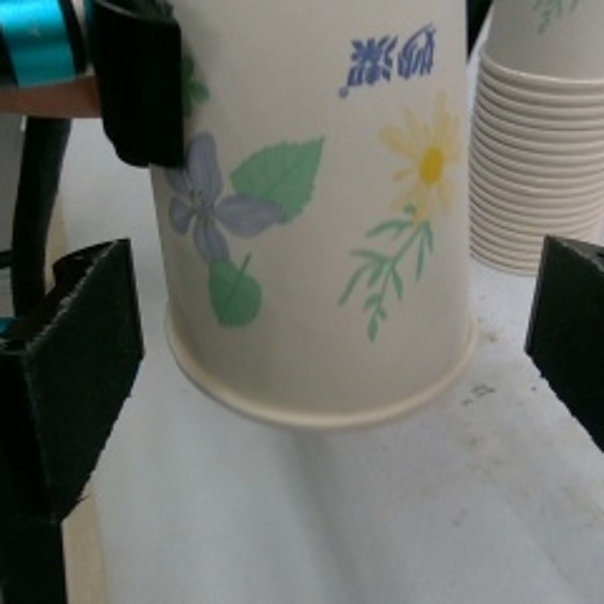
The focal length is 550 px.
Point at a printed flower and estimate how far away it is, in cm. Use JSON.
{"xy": [200, 210], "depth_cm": 9.5}
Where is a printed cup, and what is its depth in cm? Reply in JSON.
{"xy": [313, 205], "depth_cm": 8.9}
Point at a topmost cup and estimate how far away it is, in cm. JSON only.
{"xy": [557, 39], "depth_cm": 21.3}
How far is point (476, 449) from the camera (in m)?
0.211
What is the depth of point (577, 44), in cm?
21.2
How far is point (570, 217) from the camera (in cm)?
26.0
